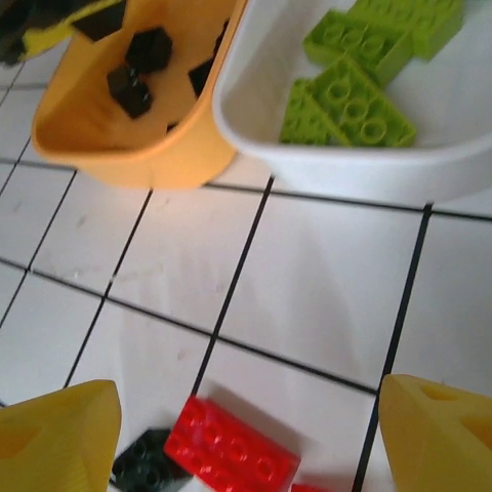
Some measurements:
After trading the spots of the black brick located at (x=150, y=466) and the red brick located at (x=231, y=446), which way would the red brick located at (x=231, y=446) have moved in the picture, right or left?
left
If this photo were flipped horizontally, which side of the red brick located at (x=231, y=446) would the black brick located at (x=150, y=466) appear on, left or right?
right
